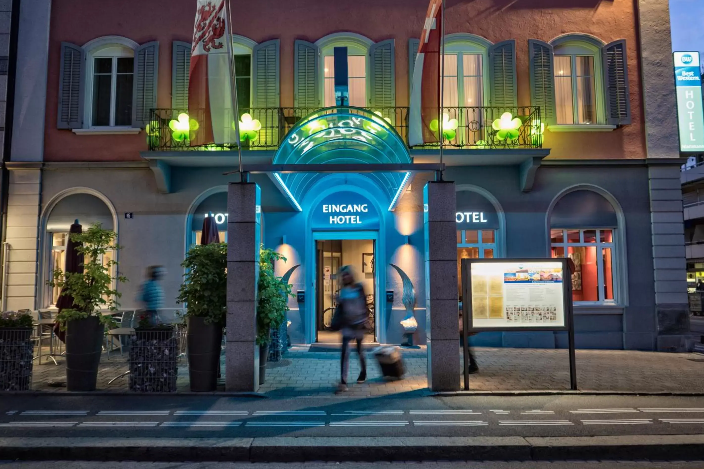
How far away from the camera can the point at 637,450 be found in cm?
511

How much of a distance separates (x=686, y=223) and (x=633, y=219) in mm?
31605

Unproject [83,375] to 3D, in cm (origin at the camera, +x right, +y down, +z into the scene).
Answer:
(-395, 208, 728)

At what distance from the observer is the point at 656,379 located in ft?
26.7

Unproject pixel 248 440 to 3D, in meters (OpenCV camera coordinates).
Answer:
(-1.09, 2.17, 5.21)

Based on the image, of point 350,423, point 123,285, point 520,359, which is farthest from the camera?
point 123,285

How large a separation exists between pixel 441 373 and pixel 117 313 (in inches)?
300

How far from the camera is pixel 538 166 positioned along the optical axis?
11686 millimetres

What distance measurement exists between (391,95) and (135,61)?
644 cm

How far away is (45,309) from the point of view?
38.9ft

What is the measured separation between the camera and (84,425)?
5.75 metres

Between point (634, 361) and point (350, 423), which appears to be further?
point (634, 361)

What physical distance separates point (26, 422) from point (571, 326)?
7.29m

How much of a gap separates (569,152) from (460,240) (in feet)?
11.2

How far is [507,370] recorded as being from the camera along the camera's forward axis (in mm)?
8725

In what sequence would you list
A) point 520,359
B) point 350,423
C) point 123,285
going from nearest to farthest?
point 350,423
point 520,359
point 123,285

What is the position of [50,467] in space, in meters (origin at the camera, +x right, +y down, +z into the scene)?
(-2.95, 2.28, 4.82)

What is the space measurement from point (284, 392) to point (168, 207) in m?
6.61

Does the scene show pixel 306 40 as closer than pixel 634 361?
No

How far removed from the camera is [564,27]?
12.5 metres

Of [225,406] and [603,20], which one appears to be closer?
[225,406]

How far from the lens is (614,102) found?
40.1ft

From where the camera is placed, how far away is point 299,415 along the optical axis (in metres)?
6.10
